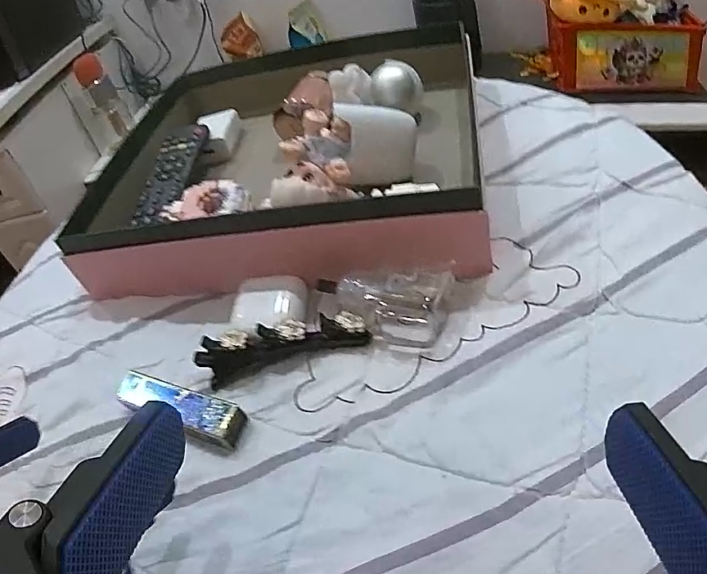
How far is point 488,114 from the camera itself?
37.0 centimetres

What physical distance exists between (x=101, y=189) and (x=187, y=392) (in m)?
0.194

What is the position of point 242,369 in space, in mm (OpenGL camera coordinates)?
(-59, -44, -263)

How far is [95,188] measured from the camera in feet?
1.122

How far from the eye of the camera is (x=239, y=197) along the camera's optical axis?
0.328m

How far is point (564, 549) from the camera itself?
164mm

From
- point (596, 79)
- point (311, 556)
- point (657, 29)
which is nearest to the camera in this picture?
point (311, 556)

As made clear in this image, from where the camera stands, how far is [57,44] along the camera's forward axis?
3.329ft

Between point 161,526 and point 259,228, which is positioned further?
point 259,228

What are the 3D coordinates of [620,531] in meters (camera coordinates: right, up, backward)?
(0.102, -0.098, -0.161)

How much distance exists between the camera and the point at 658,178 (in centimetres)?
27.6

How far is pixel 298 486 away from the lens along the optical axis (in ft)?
0.701

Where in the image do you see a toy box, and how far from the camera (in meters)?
(626, 56), 0.825 meters

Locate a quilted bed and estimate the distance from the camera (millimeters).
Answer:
(484, 522), 181 millimeters

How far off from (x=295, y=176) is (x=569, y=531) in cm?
24.3

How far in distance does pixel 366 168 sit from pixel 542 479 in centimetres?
21.1

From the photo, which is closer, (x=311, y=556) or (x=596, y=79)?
(x=311, y=556)

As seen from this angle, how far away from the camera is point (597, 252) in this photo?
0.834ft

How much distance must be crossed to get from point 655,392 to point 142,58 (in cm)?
145.3
